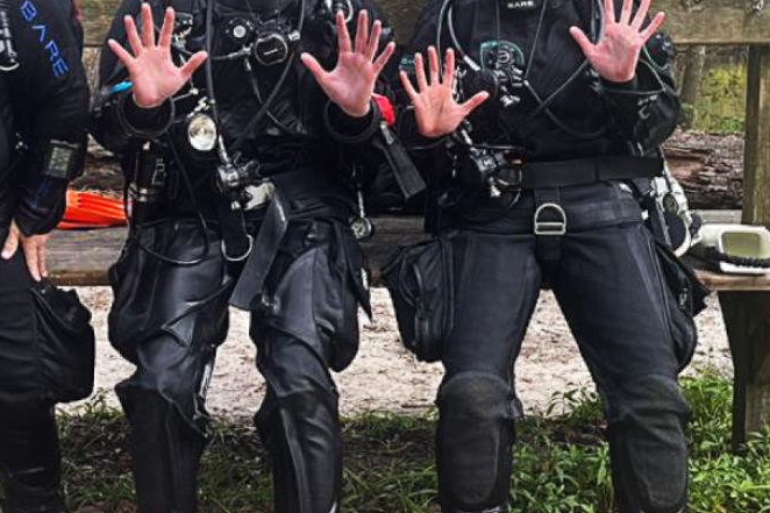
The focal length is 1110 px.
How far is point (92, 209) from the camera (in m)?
4.551
